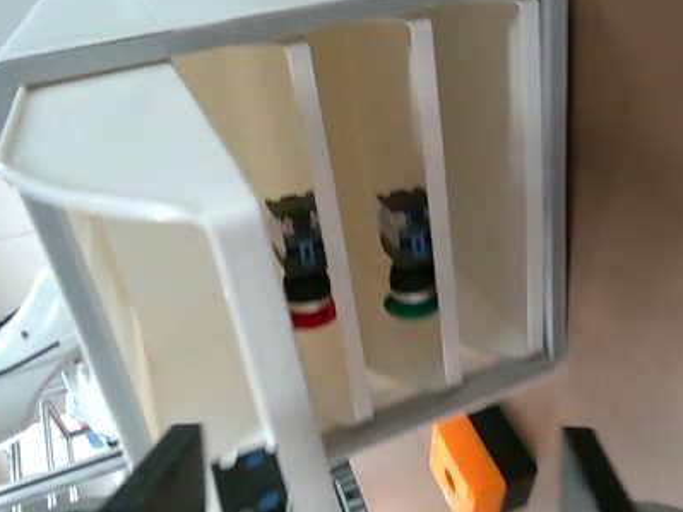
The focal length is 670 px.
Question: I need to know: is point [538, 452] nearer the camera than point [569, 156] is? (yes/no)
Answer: no

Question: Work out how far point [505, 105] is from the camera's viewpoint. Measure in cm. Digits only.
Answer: 40.3

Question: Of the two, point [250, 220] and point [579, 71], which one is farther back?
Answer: point [579, 71]

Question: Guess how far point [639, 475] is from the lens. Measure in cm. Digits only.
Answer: 41.8

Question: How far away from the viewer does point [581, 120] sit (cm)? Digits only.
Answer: 37.7

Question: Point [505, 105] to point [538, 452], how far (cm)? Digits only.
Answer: 30.8

